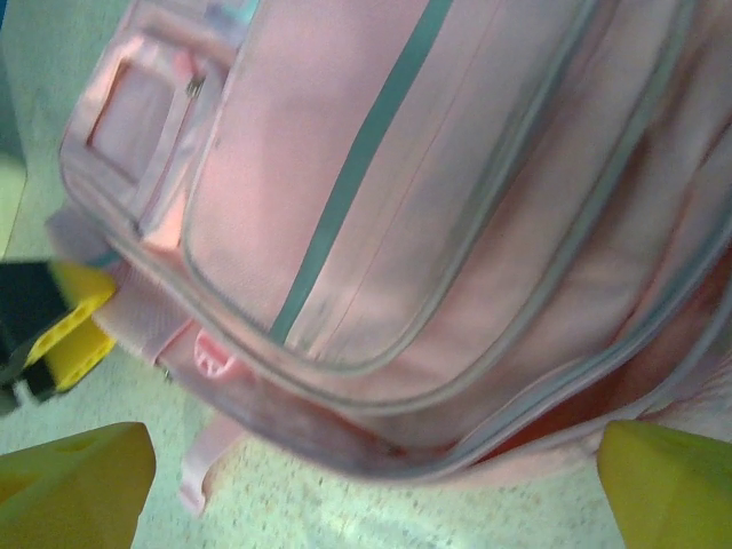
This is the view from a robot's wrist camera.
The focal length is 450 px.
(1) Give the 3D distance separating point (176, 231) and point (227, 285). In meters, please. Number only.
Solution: 0.064
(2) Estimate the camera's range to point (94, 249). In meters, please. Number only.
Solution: 0.306
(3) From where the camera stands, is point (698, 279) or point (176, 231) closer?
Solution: point (698, 279)
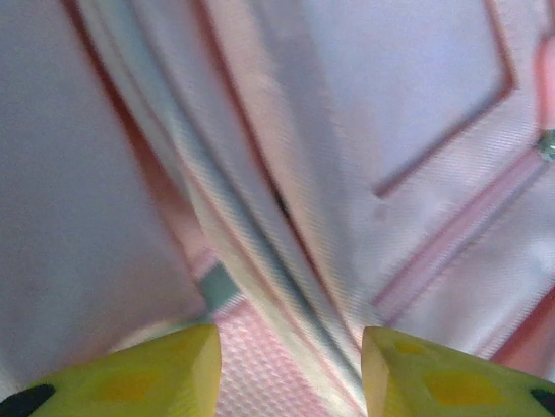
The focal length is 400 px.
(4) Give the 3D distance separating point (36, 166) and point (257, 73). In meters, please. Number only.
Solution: 0.050
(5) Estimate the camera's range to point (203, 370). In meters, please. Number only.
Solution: 0.079
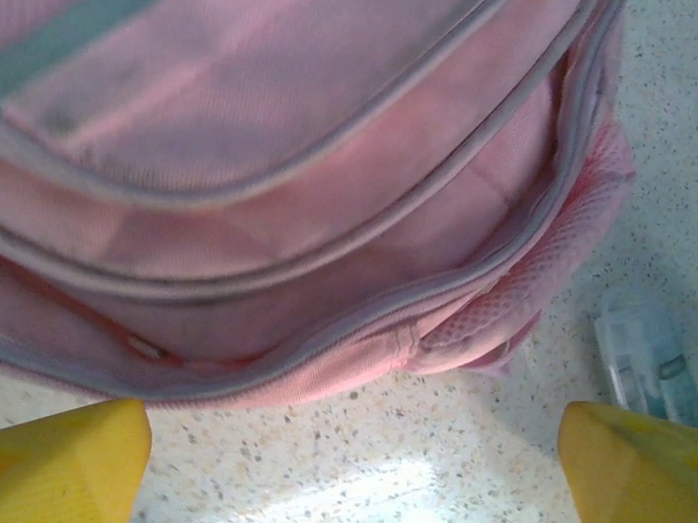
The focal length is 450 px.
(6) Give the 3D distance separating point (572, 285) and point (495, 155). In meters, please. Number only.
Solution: 0.126
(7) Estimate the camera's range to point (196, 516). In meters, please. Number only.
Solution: 0.172
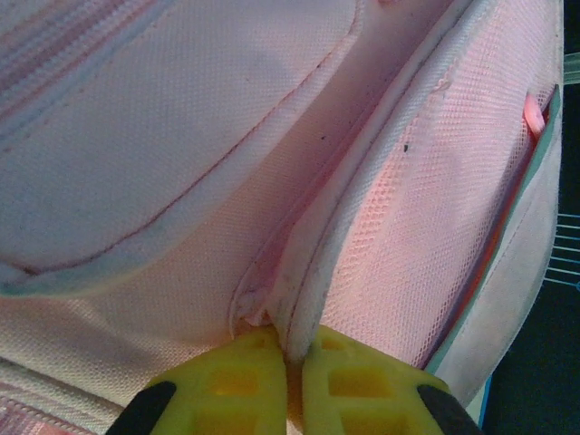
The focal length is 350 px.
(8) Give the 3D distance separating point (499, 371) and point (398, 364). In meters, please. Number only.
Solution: 0.666
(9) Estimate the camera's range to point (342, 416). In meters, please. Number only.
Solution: 0.056
